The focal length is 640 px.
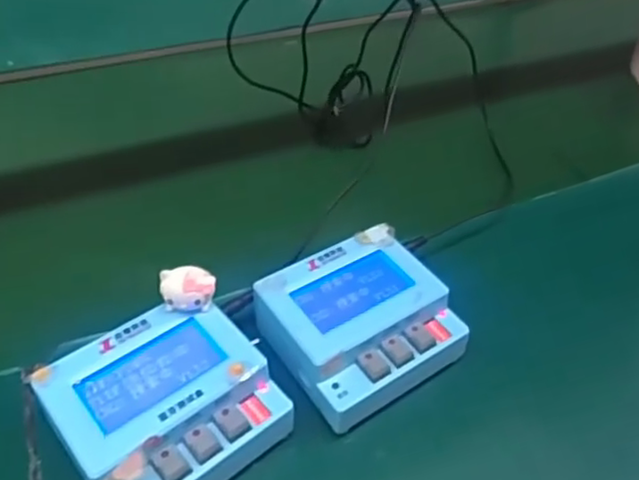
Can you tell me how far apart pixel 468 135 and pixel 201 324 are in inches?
12.51

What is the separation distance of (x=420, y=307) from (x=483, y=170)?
0.717 feet

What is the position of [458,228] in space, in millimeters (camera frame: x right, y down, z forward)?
(117, -10, 526)

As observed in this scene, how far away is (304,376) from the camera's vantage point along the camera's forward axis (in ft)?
1.269

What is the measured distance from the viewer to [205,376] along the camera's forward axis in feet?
1.177

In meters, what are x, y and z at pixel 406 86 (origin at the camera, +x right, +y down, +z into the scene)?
(0.083, -0.145, 0.589)

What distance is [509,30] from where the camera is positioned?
915mm

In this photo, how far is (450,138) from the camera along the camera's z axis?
0.581 metres

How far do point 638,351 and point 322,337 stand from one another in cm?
23.9

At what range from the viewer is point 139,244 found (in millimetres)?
571

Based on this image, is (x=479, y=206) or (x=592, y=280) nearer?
(x=592, y=280)

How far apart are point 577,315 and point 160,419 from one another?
1.045 feet

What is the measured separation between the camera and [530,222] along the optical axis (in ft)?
1.712

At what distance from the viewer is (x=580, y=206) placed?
51.4 centimetres

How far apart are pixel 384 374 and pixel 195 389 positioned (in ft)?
0.346

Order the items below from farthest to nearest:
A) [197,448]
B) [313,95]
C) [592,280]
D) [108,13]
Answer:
[108,13], [313,95], [592,280], [197,448]

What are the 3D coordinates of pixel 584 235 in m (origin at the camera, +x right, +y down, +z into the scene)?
(0.217, -0.003, 0.502)

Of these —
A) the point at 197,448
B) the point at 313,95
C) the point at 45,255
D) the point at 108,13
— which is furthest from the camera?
the point at 108,13

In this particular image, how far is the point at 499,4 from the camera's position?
0.904 metres

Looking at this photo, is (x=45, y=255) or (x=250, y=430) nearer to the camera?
(x=250, y=430)

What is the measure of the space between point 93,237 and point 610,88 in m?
0.589

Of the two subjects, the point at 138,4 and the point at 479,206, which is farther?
the point at 138,4

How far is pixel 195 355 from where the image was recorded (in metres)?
0.373
